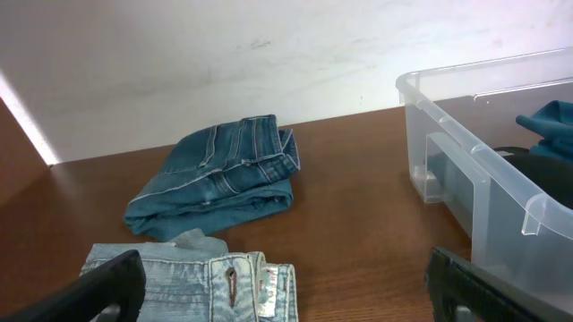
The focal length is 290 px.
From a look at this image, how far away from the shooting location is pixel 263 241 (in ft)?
1.135

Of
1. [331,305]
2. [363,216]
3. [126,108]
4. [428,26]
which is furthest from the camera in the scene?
[126,108]

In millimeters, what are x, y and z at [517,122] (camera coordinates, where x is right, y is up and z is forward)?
(292, 49, 364)

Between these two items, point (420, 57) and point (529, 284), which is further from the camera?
point (420, 57)

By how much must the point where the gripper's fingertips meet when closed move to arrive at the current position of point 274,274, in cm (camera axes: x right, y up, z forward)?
(-1.1, -6.9, 16.9)

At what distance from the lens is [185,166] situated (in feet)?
1.434

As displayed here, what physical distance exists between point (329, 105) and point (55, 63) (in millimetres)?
561

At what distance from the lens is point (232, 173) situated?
0.382 meters

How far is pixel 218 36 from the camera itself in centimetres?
55.2

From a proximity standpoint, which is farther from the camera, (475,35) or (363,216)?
(475,35)

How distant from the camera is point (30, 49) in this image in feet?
1.846

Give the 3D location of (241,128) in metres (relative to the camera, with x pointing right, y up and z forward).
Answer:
(-0.082, 0.060, 0.521)

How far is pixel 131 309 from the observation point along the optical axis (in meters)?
0.087

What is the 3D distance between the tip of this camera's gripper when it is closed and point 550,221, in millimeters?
140

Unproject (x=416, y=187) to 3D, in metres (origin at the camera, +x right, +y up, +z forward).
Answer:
(0.168, -0.034, 0.377)

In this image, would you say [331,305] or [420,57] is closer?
[331,305]

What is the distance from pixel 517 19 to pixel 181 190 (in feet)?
2.195

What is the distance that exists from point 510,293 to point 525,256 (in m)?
0.162

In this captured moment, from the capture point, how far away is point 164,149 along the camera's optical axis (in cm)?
63.7

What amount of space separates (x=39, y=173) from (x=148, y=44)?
384 mm

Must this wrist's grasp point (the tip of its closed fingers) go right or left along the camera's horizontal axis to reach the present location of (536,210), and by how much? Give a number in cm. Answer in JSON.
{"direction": "right", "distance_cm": 13.0}

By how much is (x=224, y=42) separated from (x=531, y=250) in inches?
21.57

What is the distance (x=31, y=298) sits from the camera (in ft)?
1.075

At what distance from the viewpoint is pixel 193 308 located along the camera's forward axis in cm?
24.0

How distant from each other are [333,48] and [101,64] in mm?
463

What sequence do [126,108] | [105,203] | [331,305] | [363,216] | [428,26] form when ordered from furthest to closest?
[126,108] → [428,26] → [105,203] → [363,216] → [331,305]

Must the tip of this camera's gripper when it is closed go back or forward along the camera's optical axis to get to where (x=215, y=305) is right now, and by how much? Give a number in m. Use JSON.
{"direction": "forward", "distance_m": 0.142}
